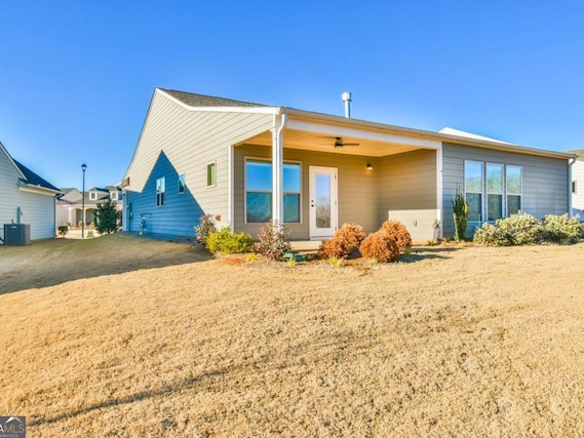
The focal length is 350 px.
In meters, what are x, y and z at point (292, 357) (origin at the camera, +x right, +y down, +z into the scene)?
(0.00, 1.13, 2.87)

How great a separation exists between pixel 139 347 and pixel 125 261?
16.3ft

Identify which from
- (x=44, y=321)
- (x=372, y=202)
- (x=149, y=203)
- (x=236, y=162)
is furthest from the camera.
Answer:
(x=149, y=203)

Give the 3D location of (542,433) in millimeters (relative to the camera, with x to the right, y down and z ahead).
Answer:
(1495, 1280, 2121)

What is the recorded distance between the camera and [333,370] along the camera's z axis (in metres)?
2.70

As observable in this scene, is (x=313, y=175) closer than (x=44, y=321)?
No

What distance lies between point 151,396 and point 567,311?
4302 millimetres

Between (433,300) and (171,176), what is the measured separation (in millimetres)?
10962

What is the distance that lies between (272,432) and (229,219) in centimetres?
700

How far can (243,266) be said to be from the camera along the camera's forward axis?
609cm

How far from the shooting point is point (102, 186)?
48.9m

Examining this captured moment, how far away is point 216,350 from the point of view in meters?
2.97

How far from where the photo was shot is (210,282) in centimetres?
507

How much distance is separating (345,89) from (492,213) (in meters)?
6.31

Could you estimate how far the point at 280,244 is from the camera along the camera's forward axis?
6756 millimetres

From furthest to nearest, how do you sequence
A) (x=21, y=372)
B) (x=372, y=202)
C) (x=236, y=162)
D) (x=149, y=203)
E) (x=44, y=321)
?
(x=149, y=203) → (x=372, y=202) → (x=236, y=162) → (x=44, y=321) → (x=21, y=372)

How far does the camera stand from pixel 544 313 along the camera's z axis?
387 cm

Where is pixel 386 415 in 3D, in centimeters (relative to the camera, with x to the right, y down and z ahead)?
(59, 124, 222)

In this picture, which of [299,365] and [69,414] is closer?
[69,414]

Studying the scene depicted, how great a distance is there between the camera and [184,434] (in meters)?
2.03

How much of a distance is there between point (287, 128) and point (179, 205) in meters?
6.36

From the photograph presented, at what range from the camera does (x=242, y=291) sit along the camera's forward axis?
14.8ft

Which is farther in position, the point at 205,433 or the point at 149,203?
the point at 149,203
